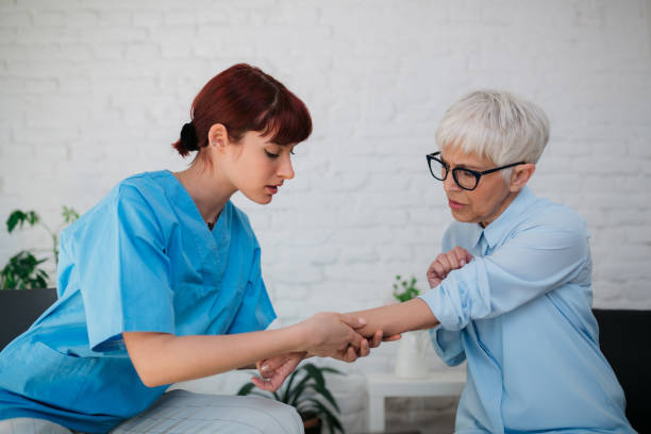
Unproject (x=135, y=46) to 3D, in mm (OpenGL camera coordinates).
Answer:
(-920, 827, -2602)

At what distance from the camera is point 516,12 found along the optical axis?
2609 mm

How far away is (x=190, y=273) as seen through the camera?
1295mm

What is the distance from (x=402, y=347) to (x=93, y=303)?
154 cm

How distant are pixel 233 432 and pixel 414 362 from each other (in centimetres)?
128

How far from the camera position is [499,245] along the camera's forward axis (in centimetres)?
139

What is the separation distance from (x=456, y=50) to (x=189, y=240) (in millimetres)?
1833

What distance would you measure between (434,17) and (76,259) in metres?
2.10

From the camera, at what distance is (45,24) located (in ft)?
8.57

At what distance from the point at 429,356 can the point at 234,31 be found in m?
1.84

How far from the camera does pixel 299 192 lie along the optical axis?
258 cm

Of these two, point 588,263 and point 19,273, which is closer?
point 588,263

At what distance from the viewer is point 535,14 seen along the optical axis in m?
2.60

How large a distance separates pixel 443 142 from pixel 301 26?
1476 mm

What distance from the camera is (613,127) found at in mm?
2594

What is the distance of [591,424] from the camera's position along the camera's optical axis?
1.22m

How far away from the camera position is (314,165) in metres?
2.59

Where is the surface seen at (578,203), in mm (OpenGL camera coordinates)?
(1218, 64, -2590)

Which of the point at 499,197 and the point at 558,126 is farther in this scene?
the point at 558,126

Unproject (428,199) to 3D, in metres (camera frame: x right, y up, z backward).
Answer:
(0.49, 0.08, -2.58)
